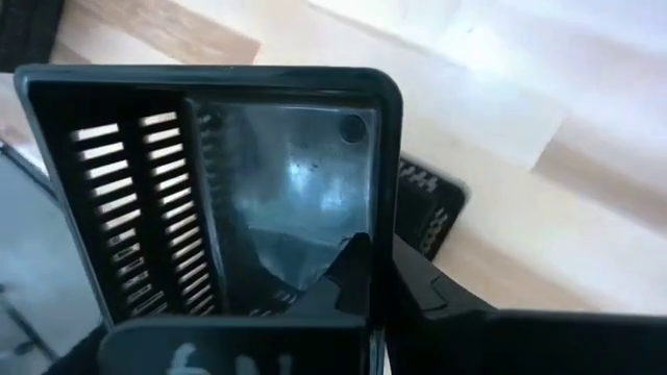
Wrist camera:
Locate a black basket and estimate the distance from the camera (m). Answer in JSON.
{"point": [208, 178], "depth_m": 0.162}
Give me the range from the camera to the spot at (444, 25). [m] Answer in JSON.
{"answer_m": 0.230}
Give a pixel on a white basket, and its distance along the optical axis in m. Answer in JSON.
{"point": null, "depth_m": null}
